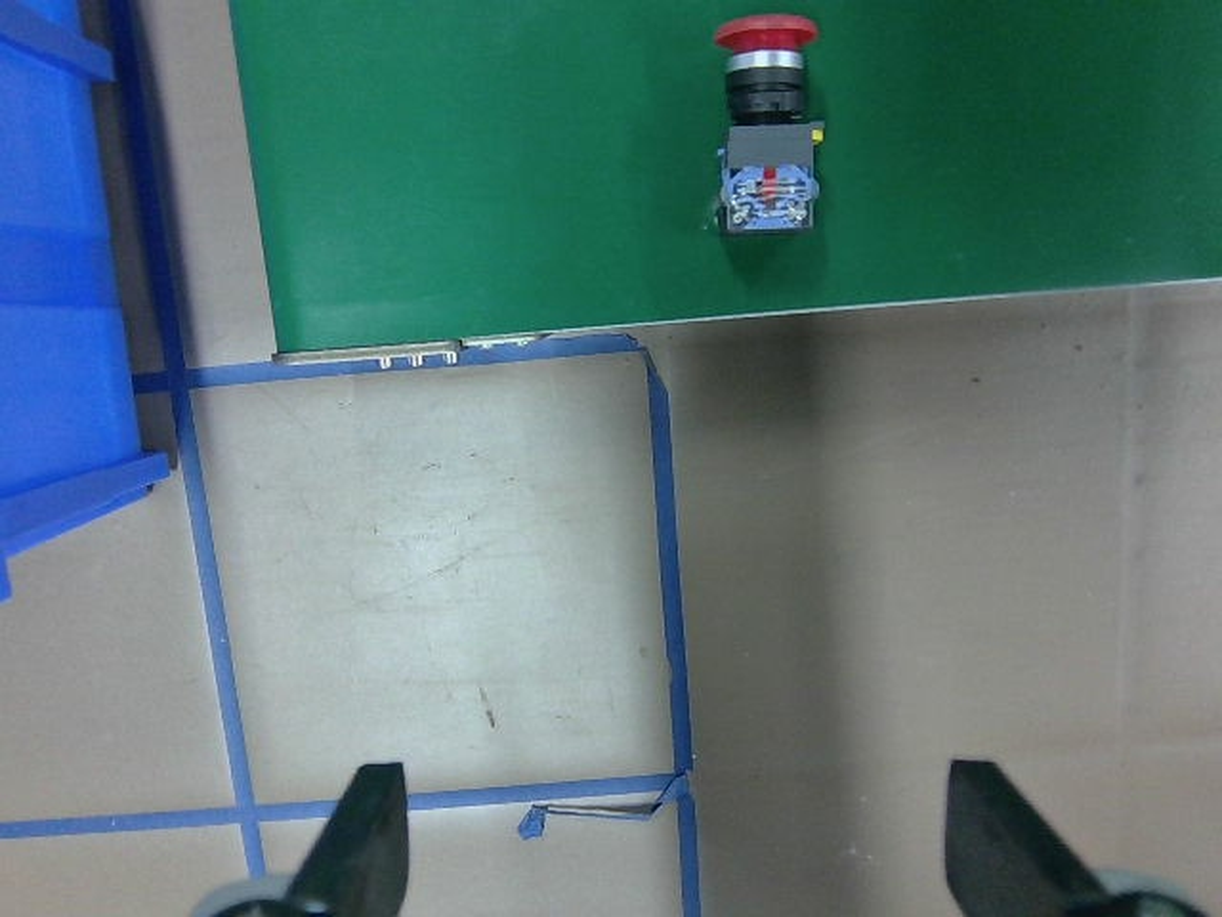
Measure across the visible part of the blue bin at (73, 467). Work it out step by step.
True span ≈ 21.3 cm
Edges: (84, 41), (84, 522)
Span in pixels = 522 − 41 = 481 px
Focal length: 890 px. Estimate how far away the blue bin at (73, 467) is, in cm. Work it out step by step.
Distance from the camera = focal length × true span / span in pixels = 890 × 21.3 / 481 = 39.4 cm
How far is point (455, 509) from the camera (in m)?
0.46
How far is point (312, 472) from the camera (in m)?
0.46
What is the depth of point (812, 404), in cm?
45.1
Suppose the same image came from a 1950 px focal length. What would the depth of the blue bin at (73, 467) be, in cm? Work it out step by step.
Distance from the camera = focal length × true span / span in pixels = 1950 × 21.3 / 481 = 86.4 cm
